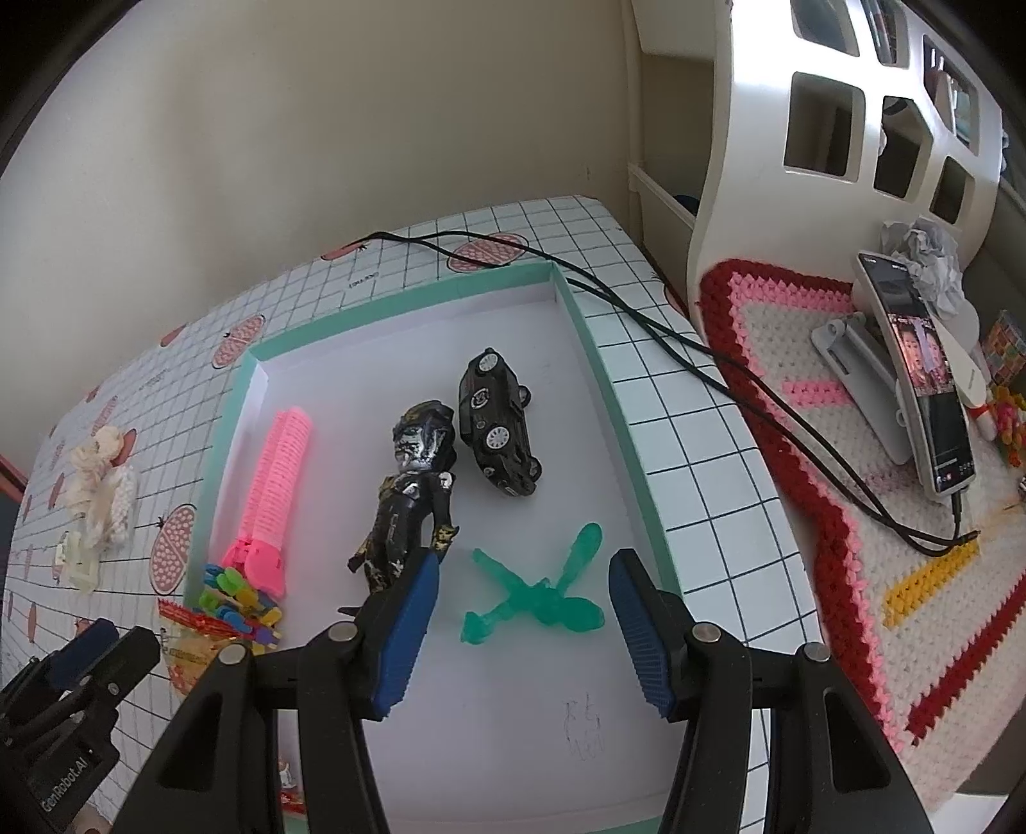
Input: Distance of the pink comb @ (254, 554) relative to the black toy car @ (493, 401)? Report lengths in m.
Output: 0.137
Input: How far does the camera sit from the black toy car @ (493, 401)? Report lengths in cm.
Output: 17.0
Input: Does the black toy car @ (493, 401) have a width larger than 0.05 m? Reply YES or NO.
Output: NO.
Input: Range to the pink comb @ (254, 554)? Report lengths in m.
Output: 0.154
